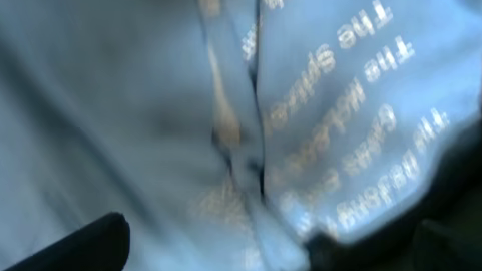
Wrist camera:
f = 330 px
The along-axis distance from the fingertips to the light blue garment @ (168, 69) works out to 55 mm.
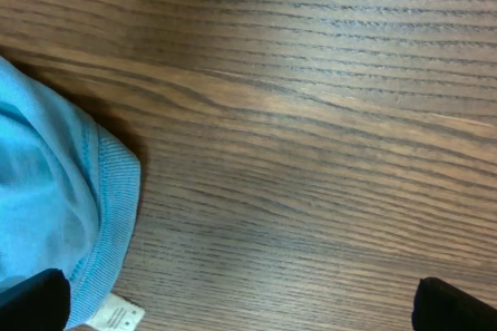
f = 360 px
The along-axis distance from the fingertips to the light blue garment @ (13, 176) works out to 74 mm.
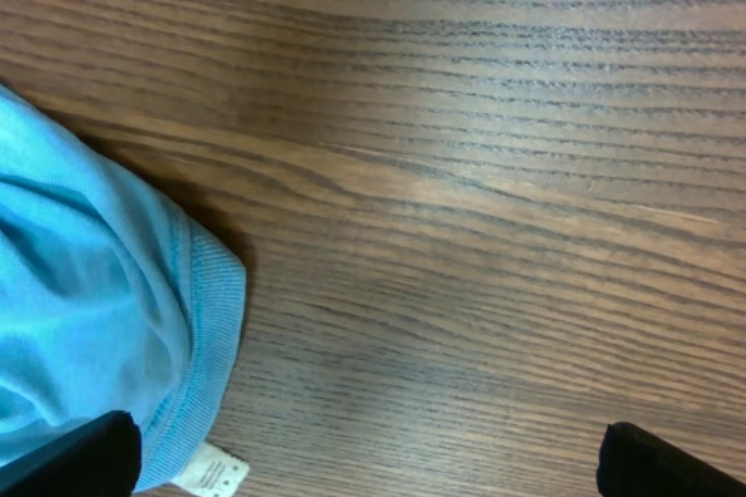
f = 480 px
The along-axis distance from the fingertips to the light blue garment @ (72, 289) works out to 74 mm.
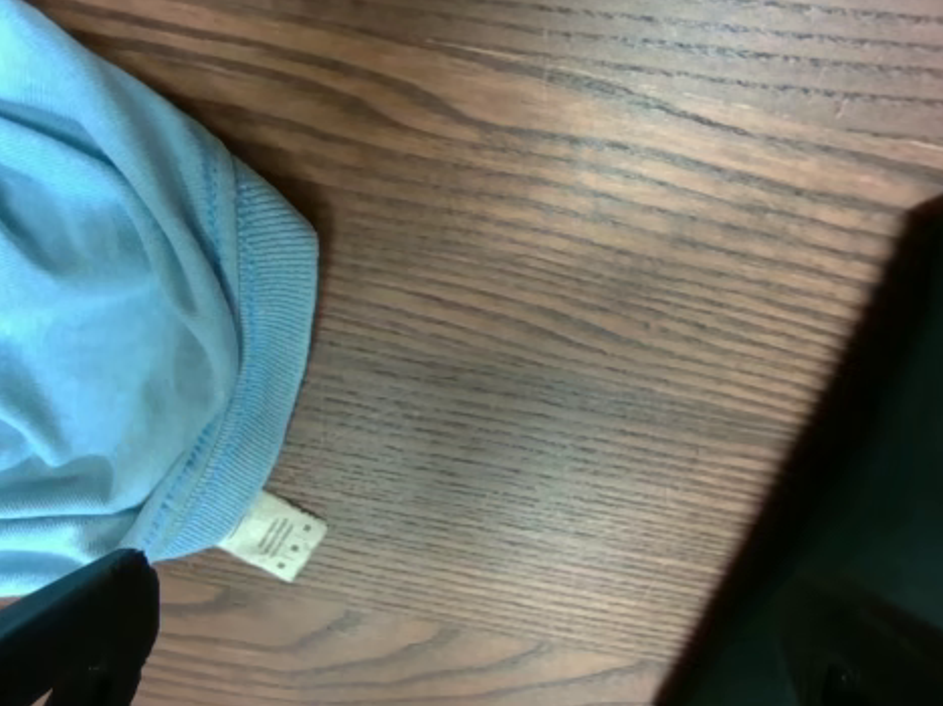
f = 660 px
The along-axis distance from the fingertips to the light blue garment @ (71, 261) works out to 77 mm.
